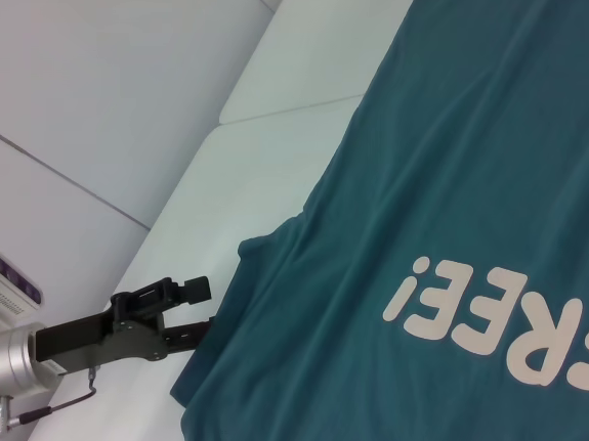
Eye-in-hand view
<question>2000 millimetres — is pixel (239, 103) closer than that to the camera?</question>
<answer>Yes</answer>
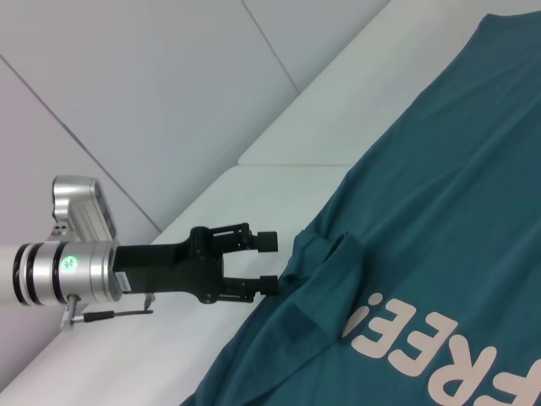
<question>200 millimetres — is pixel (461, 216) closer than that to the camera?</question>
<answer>No</answer>
